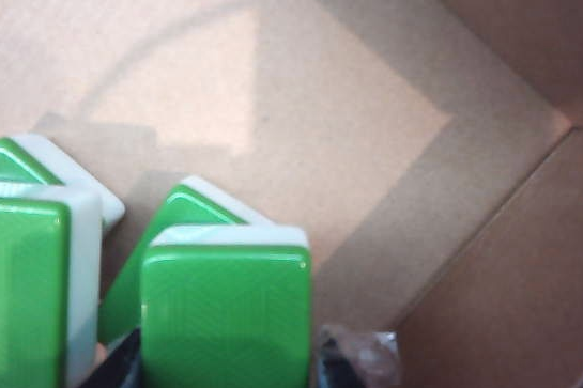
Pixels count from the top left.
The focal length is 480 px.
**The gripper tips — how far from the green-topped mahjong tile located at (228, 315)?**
11 millimeters

